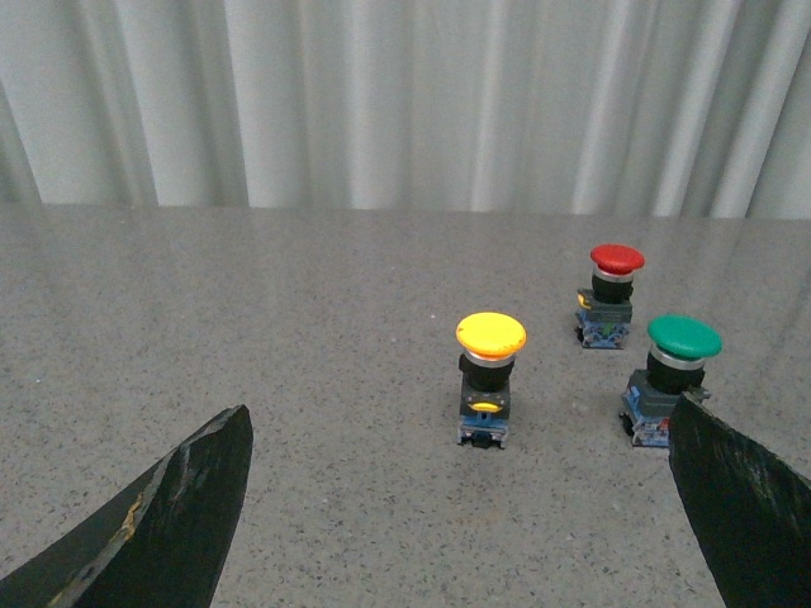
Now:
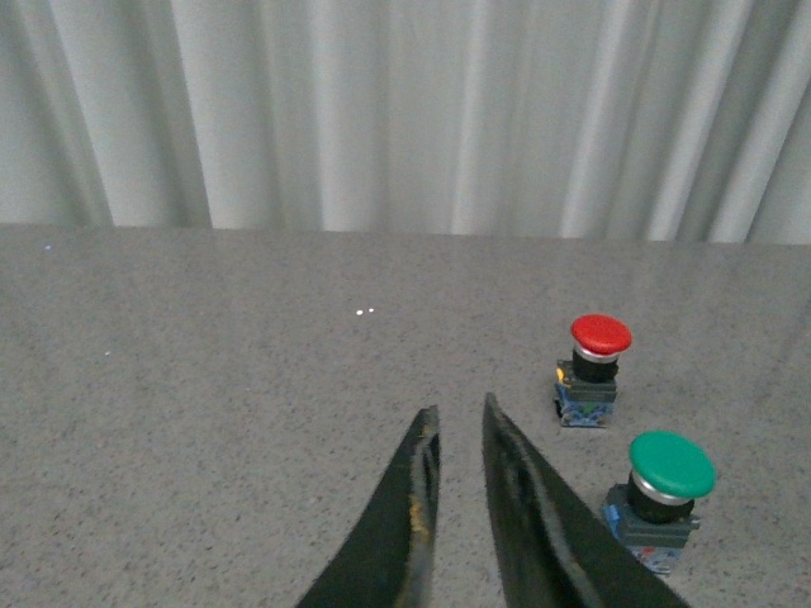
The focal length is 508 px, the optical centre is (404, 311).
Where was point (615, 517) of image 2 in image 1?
[636, 395]
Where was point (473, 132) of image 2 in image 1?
[492, 114]
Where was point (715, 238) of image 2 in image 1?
[716, 214]
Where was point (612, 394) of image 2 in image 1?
[628, 315]
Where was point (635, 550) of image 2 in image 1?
[654, 422]
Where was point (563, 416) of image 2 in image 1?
[584, 338]
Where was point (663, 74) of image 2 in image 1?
[666, 59]
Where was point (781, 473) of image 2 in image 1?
[781, 381]
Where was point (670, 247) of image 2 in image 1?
[675, 221]
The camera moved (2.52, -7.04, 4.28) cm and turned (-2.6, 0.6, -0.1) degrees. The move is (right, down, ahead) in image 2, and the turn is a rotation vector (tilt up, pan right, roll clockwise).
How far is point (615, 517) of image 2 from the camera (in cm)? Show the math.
Match in image 1: (636, 395)
Lens distortion: small
Without the rotation = (636, 395) rotated by (2.6, -0.6, 0.1) degrees = (628, 372)
Disparity in y = 372 - 517 = -145 px
Pixels from centre = 372 - 311 = 61 px
Depth = (focal length * move down - pixels from centre * move ahead) / disparity = (508 * (-7.04) - 61 * 4.28) / (-145) = (-3576.32 - 261.08) / (-145) = -3837.4 / (-145) = 26.5 cm
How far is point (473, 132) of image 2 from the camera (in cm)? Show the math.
Match in image 1: (492, 114)
Lens distortion: small
Without the rotation = (492, 114) rotated by (2.6, -0.6, 0.1) degrees = (489, 88)
Disparity in y = 88 - 132 = -44 px
Pixels from centre = 88 - 311 = -223 px
Depth = (focal length * move down - pixels from centre * move ahead) / disparity = (508 * (-7.04) - (-223) * 4.28) / (-44) = (-3576.32 - (-954.44)) / (-44) = -2621.88 / (-44) = 59.6 cm
